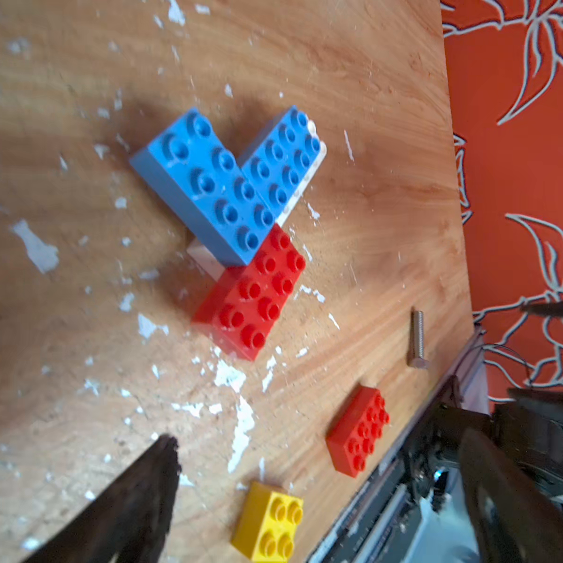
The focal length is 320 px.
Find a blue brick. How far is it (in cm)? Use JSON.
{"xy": [185, 165], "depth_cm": 13.2}
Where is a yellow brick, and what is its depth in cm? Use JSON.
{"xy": [272, 511], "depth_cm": 17.9}
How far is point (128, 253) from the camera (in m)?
0.15
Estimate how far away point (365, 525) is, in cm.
29.0
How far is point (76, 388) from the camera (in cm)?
13.1
